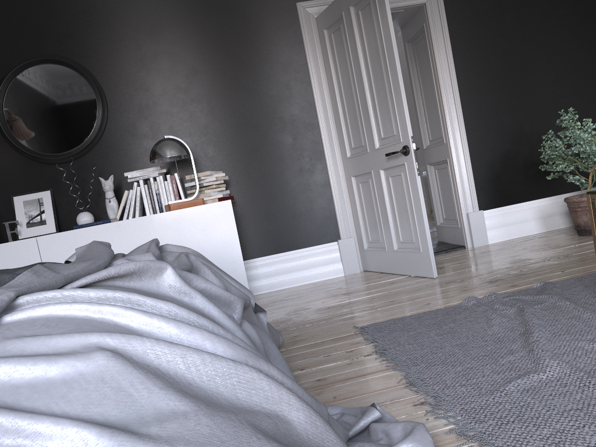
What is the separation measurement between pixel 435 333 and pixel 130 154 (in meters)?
3.16

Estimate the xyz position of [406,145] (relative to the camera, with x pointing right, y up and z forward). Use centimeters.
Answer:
(81, 66, 387)

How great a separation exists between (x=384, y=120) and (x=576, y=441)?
307 cm

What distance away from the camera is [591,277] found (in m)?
3.03

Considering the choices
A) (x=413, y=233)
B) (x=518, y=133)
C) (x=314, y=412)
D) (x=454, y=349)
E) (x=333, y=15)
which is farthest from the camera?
(x=518, y=133)

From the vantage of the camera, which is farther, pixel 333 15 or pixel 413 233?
pixel 333 15

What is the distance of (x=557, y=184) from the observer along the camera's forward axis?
5123mm

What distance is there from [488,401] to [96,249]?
163cm

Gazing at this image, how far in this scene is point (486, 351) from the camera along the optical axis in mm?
2188

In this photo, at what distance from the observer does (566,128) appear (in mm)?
4664

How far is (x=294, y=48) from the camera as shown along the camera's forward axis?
15.4 ft

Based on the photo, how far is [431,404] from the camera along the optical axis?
1.80m

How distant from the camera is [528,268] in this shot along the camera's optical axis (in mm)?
3643

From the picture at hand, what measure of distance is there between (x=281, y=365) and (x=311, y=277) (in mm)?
2685

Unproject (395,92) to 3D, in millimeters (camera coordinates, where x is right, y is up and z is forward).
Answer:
(729, 1059, 3861)

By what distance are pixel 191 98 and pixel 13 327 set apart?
3873 mm

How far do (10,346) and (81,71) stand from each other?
4.05 meters

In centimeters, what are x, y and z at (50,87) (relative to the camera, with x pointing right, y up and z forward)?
(-211, 125, 440)

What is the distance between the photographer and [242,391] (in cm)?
103

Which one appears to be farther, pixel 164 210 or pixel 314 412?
pixel 164 210

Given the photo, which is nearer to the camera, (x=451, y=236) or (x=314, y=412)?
(x=314, y=412)

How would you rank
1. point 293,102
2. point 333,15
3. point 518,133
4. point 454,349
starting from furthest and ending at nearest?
1. point 518,133
2. point 293,102
3. point 333,15
4. point 454,349

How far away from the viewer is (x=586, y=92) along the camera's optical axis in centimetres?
512
